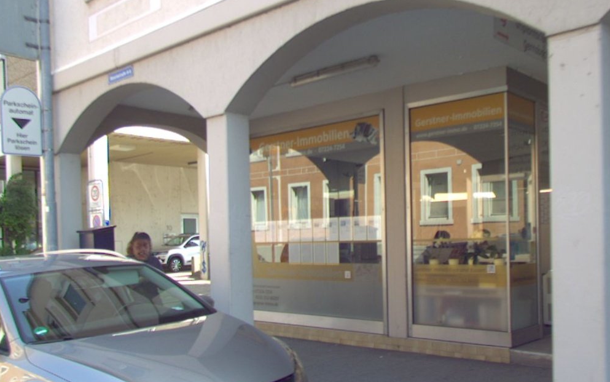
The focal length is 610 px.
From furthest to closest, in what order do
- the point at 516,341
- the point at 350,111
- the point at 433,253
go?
the point at 350,111 > the point at 433,253 > the point at 516,341

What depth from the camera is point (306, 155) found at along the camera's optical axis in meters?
9.16

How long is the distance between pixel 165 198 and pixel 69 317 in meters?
22.1

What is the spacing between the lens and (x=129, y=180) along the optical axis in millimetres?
25395

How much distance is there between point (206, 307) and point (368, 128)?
14.8ft

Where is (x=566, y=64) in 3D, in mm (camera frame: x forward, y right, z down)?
(3675, 1532, -713)

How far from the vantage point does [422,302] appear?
7.87 m

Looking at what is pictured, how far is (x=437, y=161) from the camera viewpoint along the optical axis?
9.74 m

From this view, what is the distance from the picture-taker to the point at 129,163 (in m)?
24.9

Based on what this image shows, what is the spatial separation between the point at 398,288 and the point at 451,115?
7.23 ft

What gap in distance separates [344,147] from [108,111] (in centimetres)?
319

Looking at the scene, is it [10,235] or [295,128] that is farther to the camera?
[10,235]

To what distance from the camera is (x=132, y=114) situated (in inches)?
346

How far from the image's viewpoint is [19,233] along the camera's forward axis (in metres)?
21.9

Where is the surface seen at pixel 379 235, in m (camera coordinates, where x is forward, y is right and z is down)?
(8.22, 0.99, 0.59)

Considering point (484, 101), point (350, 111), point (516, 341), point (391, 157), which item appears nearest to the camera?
point (516, 341)

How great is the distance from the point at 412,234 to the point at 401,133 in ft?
4.20

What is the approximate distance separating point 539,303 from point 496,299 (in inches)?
25.6

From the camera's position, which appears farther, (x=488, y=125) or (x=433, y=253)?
(x=433, y=253)

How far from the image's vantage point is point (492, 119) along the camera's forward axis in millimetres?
7224

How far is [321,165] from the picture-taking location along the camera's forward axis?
1228 cm

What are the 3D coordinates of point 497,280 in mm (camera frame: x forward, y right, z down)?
(7127, 2260, 1015)

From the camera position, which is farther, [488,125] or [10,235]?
[10,235]
